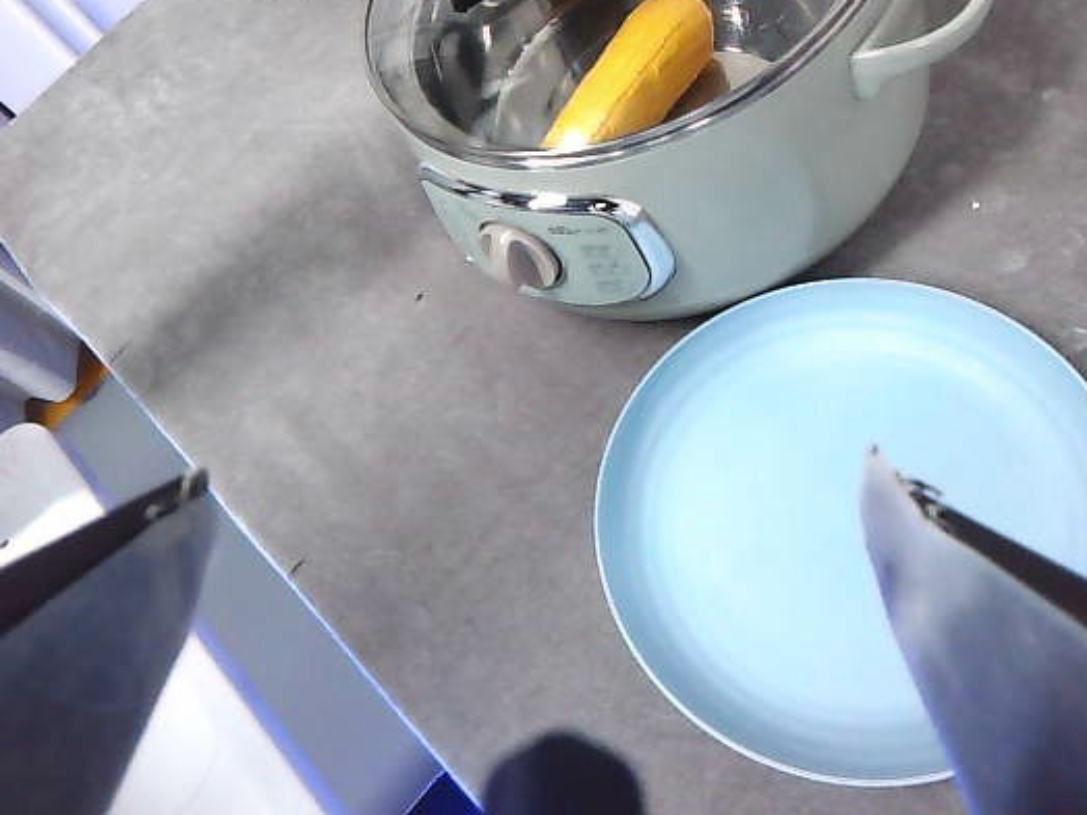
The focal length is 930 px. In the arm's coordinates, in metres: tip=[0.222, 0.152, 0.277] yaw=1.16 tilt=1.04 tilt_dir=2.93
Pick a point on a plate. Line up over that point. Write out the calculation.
Plate: at (735, 571)
Going straight down, the gripper lands at: (767, 809)
Offset right in the picture ≈ -0.001 m
Offset up in the picture ≈ 0.085 m
Picture right, in the arm's axes = (cos(yaw), sin(yaw)) = (cos(1.16), sin(1.16)) = (0.399, 0.917)
Picture up, in the arm's axes = (-sin(yaw), cos(yaw)) = (-0.917, 0.399)
Move = offset right * picture right + offset up * picture up = -0.001 * (0.399, 0.917) + 0.085 * (-0.917, 0.399) = (-0.078, 0.033) m
New position = tip + move = (0.222, 0.152) + (-0.078, 0.033) = (0.144, 0.185) m
Distance to move = sqrt((-0.078)^2 + 0.033^2) = 0.085 m
Lined up already (within 0.02 m)? 0.085 >= 0.02, so no
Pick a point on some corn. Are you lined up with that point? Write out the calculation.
Corn: at (662, 46)
Going straight down, the gripper lands at: (767, 809)
Offset right in the picture ≈ 0.003 m
Offset up in the picture ≈ 0.310 m
Picture right, in the arm's axes = (cos(yaw), sin(yaw)) = (cos(1.16), sin(1.16)) = (0.399, 0.917)
Picture up, in the arm's axes = (-sin(yaw), cos(yaw)) = (-0.917, 0.399)
Move = offset right * picture right + offset up * picture up = 0.003 * (0.399, 0.917) + 0.310 * (-0.917, 0.399) = (-0.283, 0.126) m
New position = tip + move = (0.222, 0.152) + (-0.283, 0.126) = (-0.061, 0.278) m
Distance to move = sqrt((-0.283)^2 + 0.126^2) = 0.310 m
Lined up (within 0.02 m)? 0.310 >= 0.02, so no
